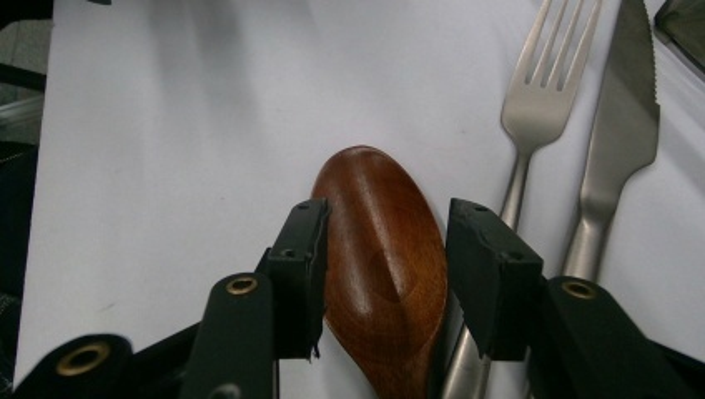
In this image, the depth of the point at (225, 226) is roughly 127 millimeters.
In this image, the depth of the point at (235, 39) is roughly 169 millimeters.
In this image, the depth of the brown wooden spoon at (378, 266) is roughly 97 millimeters.
In this image, the depth of the point at (456, 64) is roughly 150 millimeters.
In this image, the depth of the metal knife at (621, 125) is roughly 126 millimeters.
In this image, the depth of the metal fork at (536, 92) is roughly 138 millimeters.
The estimated depth of the point at (118, 311) from the camera is 117 millimeters.
The photo places the point at (308, 236) at a depth of 74 millimeters.
